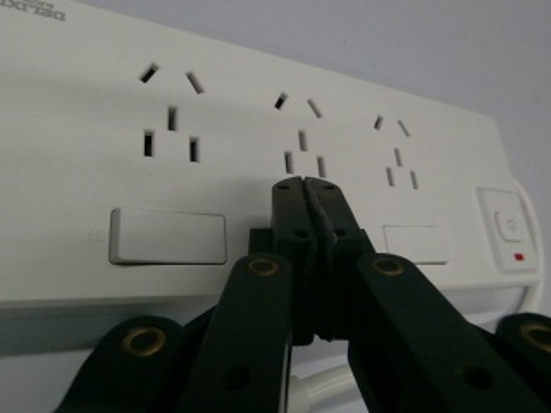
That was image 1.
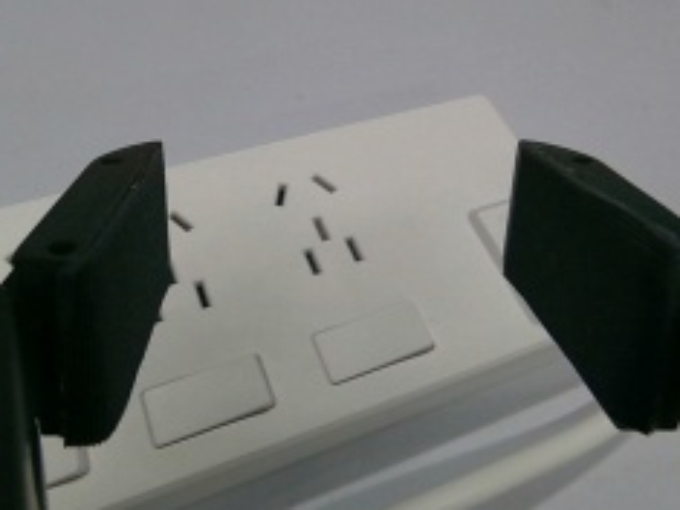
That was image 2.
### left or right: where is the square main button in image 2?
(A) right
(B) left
(B) left

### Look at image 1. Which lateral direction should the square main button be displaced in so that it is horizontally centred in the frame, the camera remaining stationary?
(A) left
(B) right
(A) left

